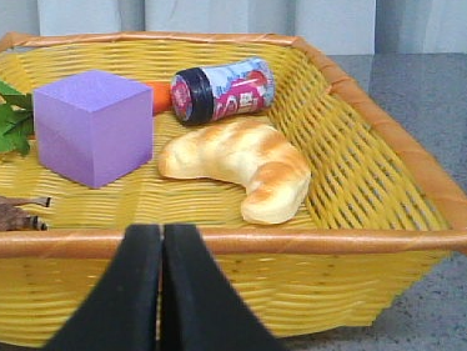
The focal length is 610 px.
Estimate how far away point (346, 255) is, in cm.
22.3
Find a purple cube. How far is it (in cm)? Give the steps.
Position in the image: (93, 118)
Endpoints: (35, 131), (152, 126)
Size in the image = √((152 − 35)² + (131 − 126)²) = 117 px
Physical size ≈ 8.2 cm
Depth = focal length × physical size ÷ size in the image = 610 × 8.2 ÷ 117 = 42.8 cm
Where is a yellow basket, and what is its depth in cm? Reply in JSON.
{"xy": [383, 212], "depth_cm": 29.9}
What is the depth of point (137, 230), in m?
0.108
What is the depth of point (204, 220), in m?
0.370
